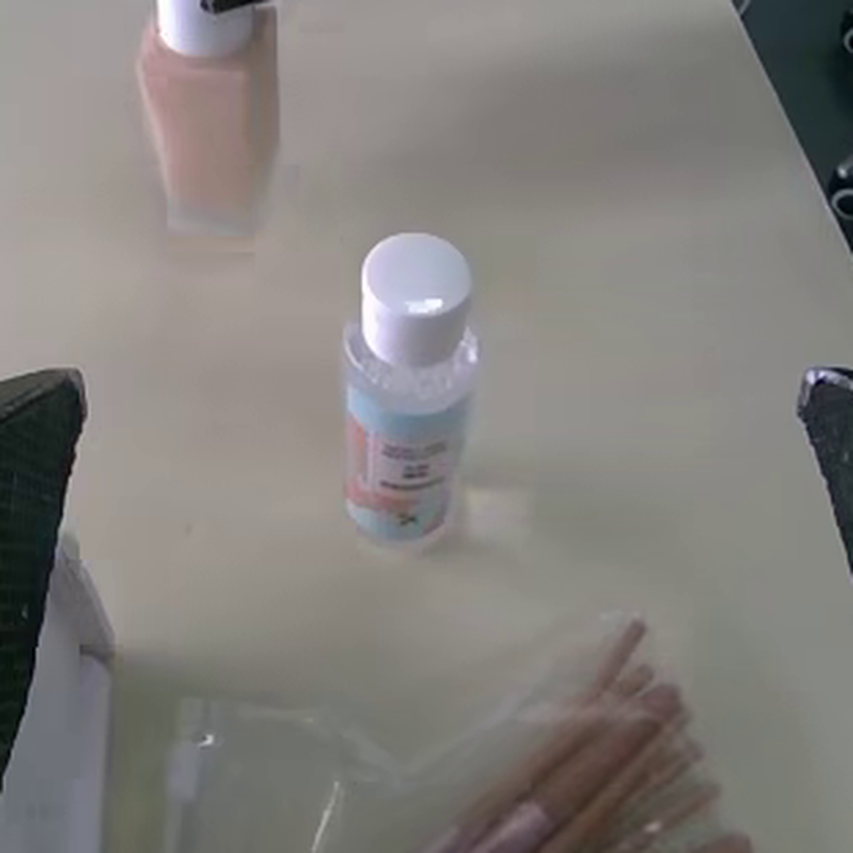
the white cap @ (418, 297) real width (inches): 0.9
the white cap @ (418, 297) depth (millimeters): 220
